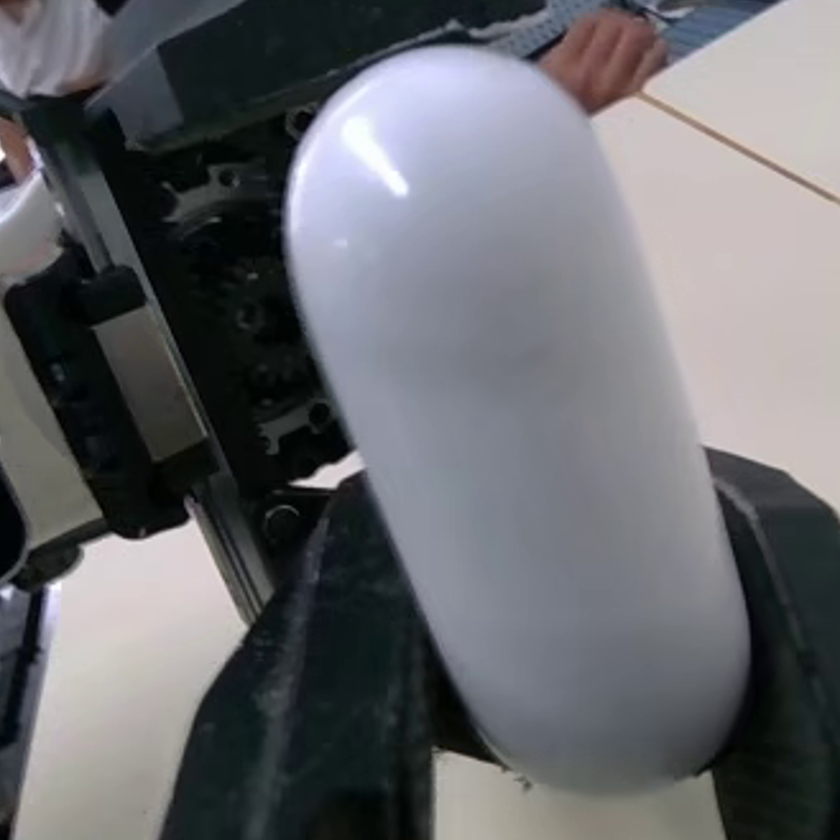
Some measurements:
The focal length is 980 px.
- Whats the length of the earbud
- Approx. 0.052m
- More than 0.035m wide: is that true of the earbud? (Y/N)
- N
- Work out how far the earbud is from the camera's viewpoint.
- Approx. 0.059m
